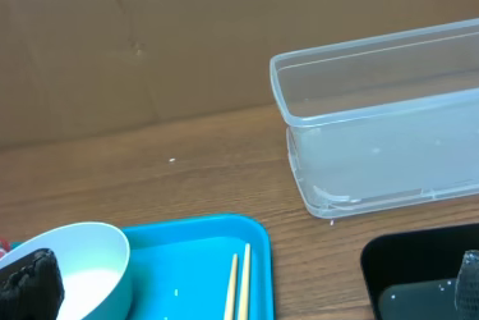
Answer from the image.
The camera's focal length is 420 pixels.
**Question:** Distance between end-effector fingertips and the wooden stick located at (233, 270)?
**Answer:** 0.254 m

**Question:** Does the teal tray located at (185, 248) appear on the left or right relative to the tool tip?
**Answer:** left

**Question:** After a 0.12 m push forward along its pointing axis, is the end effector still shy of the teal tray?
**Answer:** yes

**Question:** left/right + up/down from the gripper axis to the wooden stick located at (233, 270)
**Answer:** 0.020 m left, then 0.177 m down

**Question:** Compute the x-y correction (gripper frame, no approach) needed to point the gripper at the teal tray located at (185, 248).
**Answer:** 0.065 m left, then 0.189 m down

